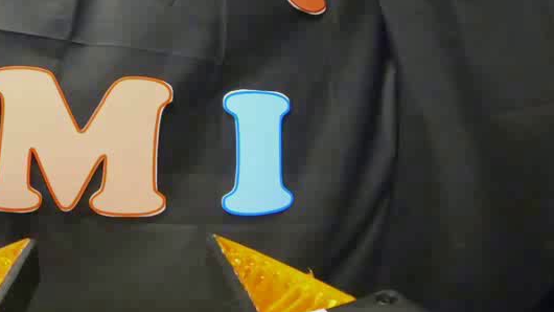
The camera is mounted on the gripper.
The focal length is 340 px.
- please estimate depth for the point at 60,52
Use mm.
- The point at 60,52 has a depth from the camera of 501 millimetres.
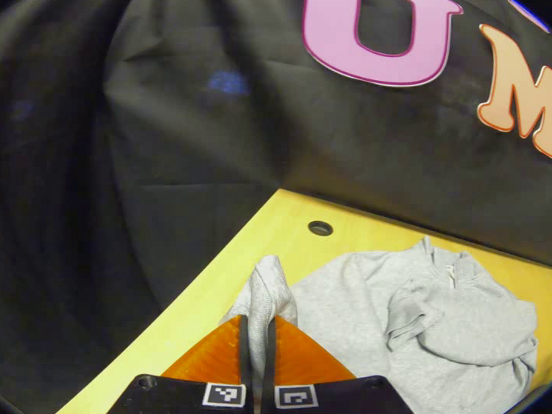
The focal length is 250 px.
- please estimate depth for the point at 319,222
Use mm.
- The point at 319,222 has a depth from the camera of 507 millimetres.
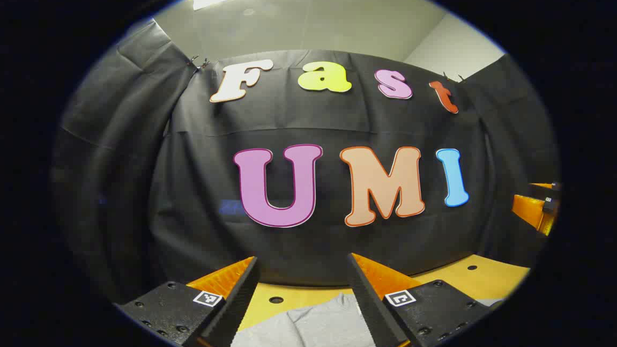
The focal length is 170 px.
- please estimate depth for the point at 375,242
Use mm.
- The point at 375,242 has a depth from the camera of 540 millimetres.
